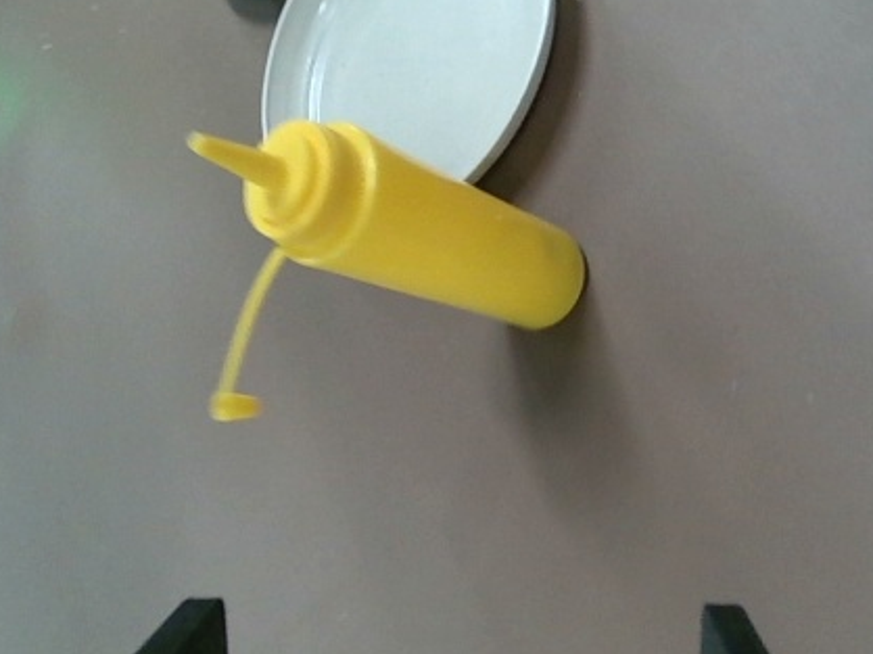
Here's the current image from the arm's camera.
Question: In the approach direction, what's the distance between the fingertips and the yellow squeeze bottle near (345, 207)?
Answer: 9.1 cm

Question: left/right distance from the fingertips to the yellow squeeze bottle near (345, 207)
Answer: left by 4.2 cm

